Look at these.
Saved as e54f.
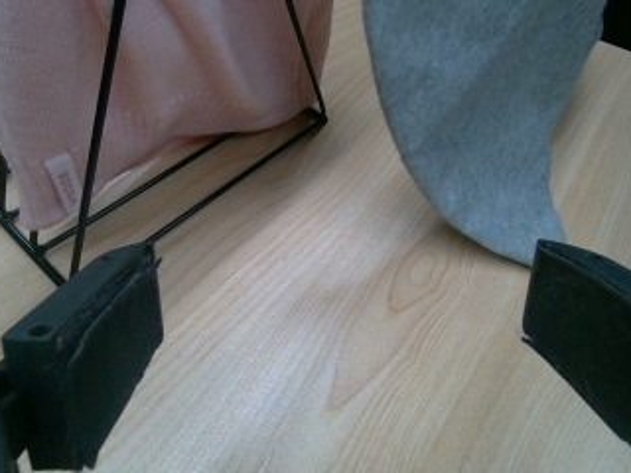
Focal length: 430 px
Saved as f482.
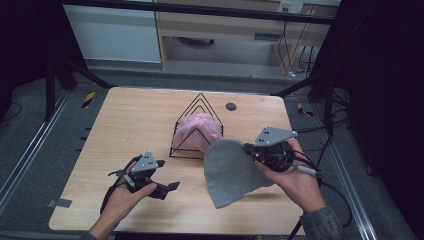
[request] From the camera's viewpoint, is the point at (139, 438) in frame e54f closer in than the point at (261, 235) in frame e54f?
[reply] yep
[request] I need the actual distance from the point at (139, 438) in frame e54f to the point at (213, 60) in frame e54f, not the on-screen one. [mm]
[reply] That's roughly 162mm.
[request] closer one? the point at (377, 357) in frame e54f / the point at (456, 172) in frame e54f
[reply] The point at (377, 357) in frame e54f is the nearer one.
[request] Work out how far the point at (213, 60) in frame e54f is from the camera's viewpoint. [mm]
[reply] I'd estimate 190mm.
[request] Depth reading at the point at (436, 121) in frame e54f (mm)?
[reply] That's 198mm.
